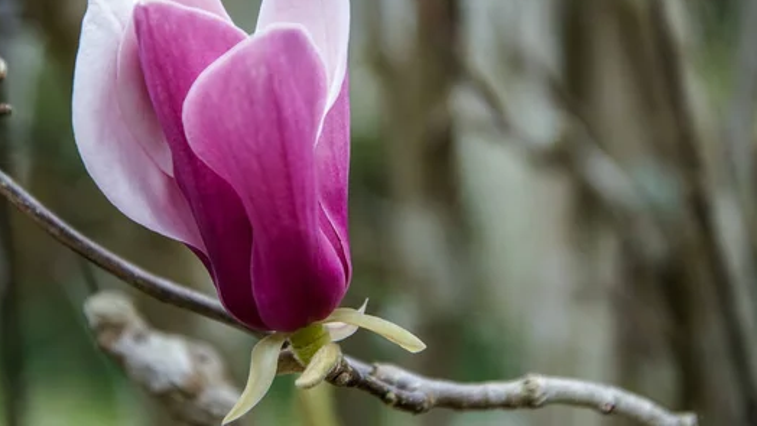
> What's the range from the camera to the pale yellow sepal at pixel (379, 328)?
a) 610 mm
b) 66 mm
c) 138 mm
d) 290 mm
d
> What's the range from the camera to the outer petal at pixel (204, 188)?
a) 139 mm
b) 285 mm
b
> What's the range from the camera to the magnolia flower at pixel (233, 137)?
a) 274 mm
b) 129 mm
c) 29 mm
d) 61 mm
a
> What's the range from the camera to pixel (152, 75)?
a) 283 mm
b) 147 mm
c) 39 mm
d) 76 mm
a
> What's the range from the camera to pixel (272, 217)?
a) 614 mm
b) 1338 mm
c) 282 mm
c
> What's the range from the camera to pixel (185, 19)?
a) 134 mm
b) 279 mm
b
